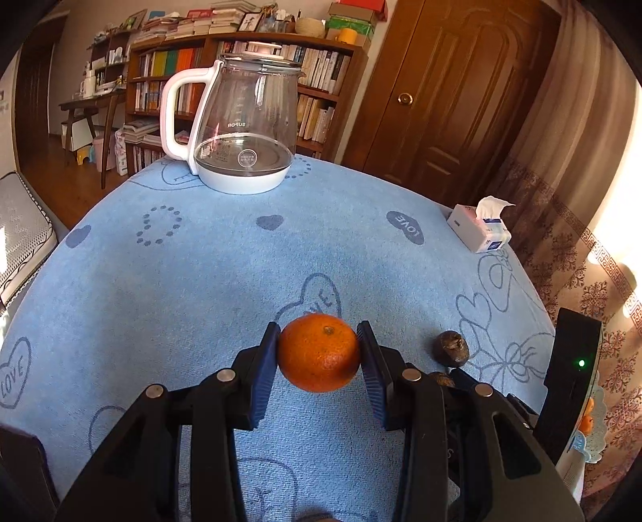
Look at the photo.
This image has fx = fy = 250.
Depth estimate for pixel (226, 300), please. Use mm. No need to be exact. 201 millimeters
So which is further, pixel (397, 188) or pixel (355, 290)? pixel (397, 188)
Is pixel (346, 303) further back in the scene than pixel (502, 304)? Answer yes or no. no
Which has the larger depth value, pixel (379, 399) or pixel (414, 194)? pixel (414, 194)
